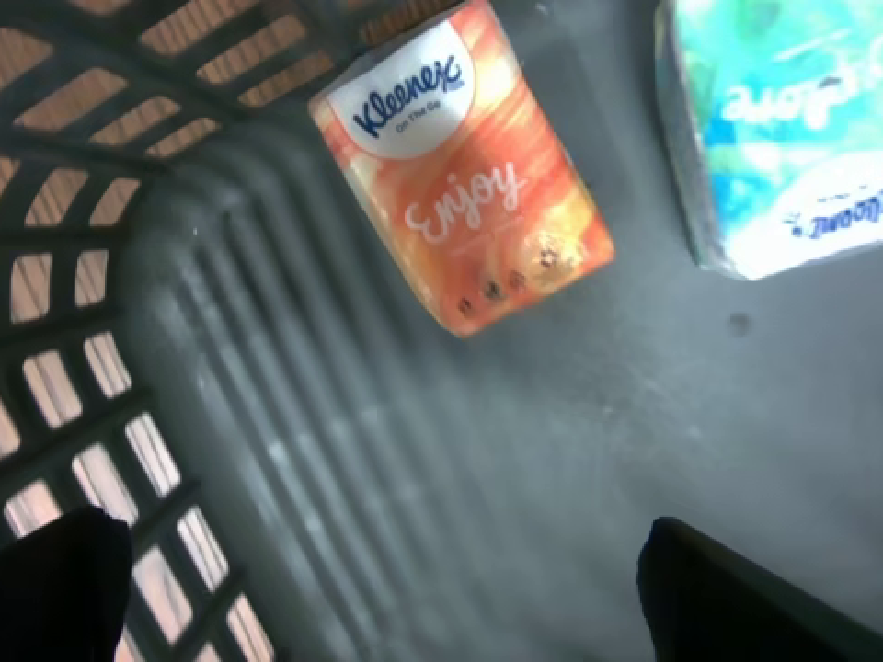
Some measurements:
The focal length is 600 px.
<question>How far is it, along the gripper's heading, from the fingertips to the teal tissue pack seen at column 801, row 109 in cm?</question>
<answer>Roughly 7.6 cm ahead of the tips.</answer>
<question>Do you need to move left to be aligned with the teal tissue pack seen at column 801, row 109? Return a boolean.</question>
<answer>False</answer>
<question>How much higher or lower than the tool line is the teal tissue pack seen at column 801, row 109, as seen by the wrist camera in cm?</question>
<answer>5.8 cm up in the tool frame.</answer>
